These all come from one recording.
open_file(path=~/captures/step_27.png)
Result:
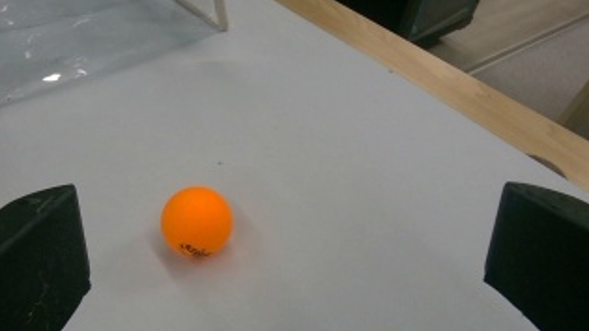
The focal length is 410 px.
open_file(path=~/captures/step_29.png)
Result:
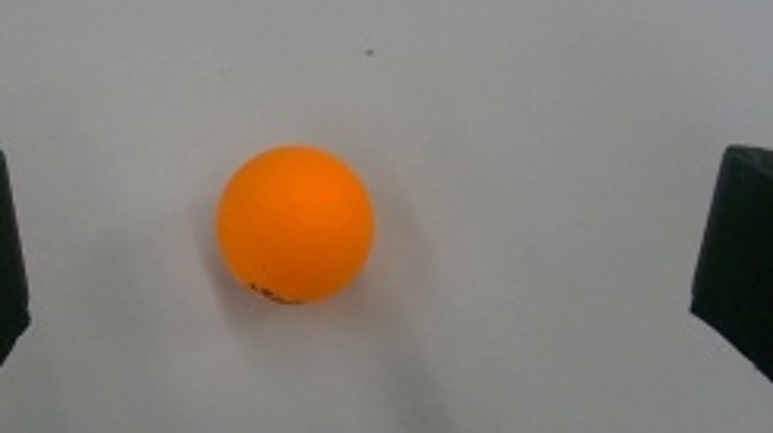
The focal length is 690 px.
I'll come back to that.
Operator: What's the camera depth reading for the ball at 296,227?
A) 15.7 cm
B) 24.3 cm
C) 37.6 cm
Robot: A
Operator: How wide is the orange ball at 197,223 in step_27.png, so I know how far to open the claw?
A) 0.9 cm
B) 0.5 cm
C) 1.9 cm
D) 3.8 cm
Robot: D
